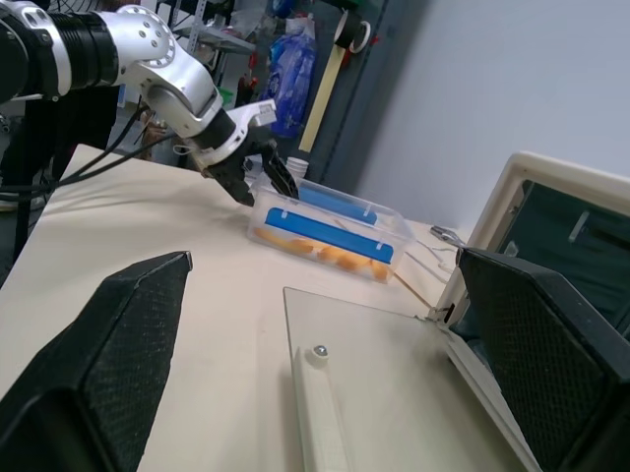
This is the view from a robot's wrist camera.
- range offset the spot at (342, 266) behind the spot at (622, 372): 41.3cm
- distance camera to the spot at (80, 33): 30.0cm
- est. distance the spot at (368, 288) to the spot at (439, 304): 11.3cm
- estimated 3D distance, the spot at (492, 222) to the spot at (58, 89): 36.4cm
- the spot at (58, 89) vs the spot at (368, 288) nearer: the spot at (58, 89)
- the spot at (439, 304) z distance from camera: 35.1cm
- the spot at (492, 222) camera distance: 32.1cm
